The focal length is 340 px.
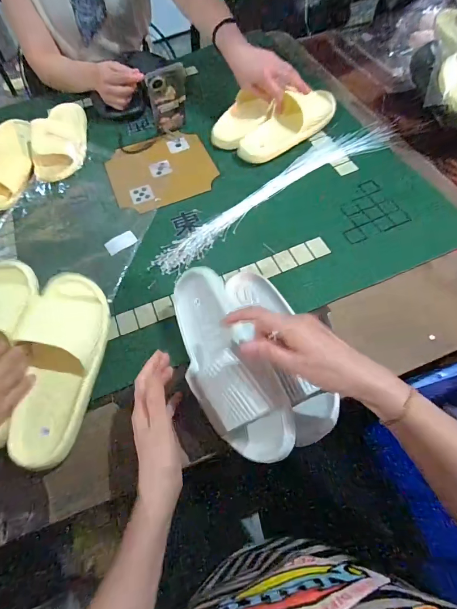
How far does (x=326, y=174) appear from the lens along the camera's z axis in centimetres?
66.6

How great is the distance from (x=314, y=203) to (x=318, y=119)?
218mm

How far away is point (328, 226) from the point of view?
0.601m

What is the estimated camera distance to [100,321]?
1.546 feet

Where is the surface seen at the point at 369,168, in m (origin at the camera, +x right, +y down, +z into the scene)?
(0.279, -0.269, 0.671)

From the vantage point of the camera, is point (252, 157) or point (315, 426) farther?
point (252, 157)

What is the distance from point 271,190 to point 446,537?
0.571 m

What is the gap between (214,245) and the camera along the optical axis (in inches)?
23.86

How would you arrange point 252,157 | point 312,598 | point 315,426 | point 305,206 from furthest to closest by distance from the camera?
point 252,157 > point 305,206 > point 315,426 > point 312,598

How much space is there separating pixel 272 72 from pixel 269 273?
1.469 ft

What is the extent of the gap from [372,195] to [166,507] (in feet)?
1.946

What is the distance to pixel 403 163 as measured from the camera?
26.43 inches

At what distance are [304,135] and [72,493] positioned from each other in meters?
0.753

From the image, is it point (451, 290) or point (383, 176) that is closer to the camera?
point (451, 290)

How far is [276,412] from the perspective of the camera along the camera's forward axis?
37.3 centimetres

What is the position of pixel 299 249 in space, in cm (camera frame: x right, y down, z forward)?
(12.1, -9.3, 57.9)

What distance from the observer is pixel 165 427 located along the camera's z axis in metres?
0.359

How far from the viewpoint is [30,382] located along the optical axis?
1.471 ft

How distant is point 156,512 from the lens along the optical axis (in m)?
0.328

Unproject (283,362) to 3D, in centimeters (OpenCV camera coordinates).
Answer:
(5.2, 5.5, 32.2)

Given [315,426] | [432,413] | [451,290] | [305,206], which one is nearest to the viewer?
[432,413]

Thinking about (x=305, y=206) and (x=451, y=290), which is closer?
(x=451, y=290)

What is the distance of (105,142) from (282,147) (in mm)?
409
